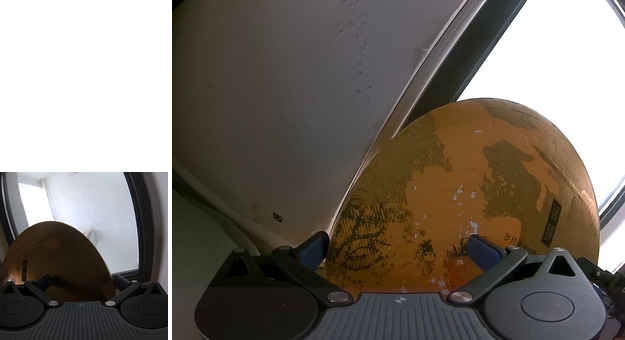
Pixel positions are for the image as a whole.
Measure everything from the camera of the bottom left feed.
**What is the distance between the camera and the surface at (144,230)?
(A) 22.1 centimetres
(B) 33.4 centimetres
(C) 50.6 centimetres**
A

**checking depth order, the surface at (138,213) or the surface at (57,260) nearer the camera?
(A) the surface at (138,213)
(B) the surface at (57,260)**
B

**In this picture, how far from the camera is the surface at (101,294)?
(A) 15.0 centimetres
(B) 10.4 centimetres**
B

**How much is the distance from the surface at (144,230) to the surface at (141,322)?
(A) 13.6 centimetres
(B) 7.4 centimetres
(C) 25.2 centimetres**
C

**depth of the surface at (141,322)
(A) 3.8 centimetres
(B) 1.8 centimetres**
A

